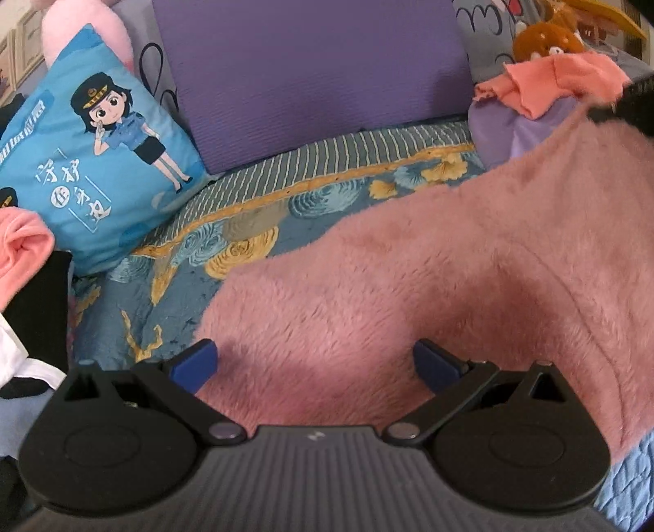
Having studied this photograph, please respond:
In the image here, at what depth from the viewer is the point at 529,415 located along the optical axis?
0.054 meters

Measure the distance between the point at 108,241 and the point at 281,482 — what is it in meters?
0.468

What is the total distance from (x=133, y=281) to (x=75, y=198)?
0.531ft

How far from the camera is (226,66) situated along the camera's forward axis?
369 millimetres

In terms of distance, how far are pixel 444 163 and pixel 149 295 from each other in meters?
0.460

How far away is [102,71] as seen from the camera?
0.299 meters

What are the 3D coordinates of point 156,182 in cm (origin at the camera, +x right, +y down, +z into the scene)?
(-25.1, -13.5, 40.8)

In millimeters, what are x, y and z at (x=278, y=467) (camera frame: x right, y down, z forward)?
(-8, 38, 49)

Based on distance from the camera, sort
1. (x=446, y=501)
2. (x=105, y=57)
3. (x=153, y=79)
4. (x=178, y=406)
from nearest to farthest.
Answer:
1. (x=446, y=501)
2. (x=178, y=406)
3. (x=105, y=57)
4. (x=153, y=79)

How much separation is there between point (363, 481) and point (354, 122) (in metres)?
0.513

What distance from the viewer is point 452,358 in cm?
10.3

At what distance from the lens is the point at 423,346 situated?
124 mm

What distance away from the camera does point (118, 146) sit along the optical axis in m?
0.356

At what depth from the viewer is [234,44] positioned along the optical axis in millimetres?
349

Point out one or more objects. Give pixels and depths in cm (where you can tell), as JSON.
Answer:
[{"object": "blue cartoon pillow", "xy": [102, 156], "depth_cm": 34.4}, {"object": "fluffy dusty-pink garment", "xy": [429, 278]}, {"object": "purple cushion", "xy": [311, 78]}, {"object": "patterned bed cover", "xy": [245, 221]}]

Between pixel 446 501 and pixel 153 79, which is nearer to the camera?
pixel 446 501

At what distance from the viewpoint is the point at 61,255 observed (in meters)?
0.333

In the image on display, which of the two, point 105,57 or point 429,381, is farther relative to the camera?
point 105,57
